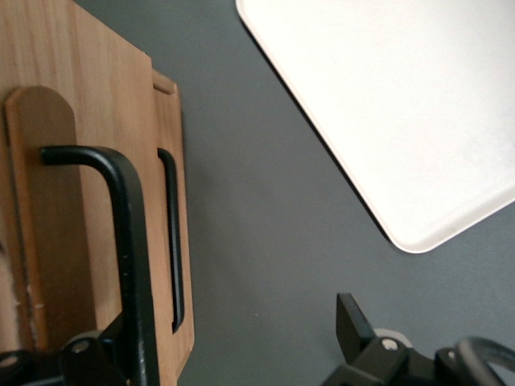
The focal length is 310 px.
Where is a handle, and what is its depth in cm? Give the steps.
Pixel: (170, 170)
Edges: (166, 150), (180, 324)
Span in the image = √((180 − 166)² + (324 − 150)²) = 175 px
Physical span ≈ 15.3 cm
Depth = focal length × physical span ÷ span in the image = 310 × 15.3 ÷ 175 = 27.1 cm
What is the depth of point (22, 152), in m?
0.113
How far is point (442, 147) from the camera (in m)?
0.360
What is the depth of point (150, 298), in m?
0.129
